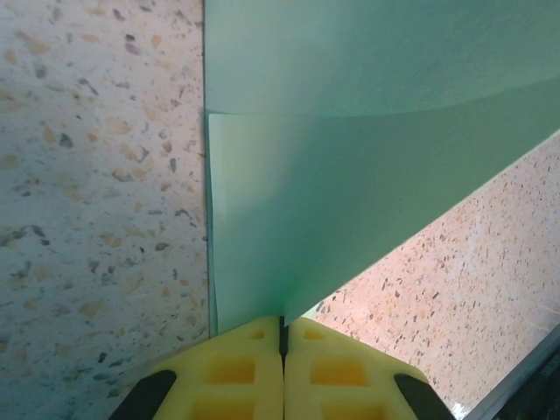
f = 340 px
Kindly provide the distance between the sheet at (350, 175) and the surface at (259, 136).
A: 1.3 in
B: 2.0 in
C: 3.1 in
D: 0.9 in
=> A
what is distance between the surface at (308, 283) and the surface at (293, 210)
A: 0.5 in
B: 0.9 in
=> B
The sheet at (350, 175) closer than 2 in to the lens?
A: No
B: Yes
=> A
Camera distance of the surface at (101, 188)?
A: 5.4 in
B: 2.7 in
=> B
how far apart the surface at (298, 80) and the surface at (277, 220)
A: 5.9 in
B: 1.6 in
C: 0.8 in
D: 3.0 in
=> B
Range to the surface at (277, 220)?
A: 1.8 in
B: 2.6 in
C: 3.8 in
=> C
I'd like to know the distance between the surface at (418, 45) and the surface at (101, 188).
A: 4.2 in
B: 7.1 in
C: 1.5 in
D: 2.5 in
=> A
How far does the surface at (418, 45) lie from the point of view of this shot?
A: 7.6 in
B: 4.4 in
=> B
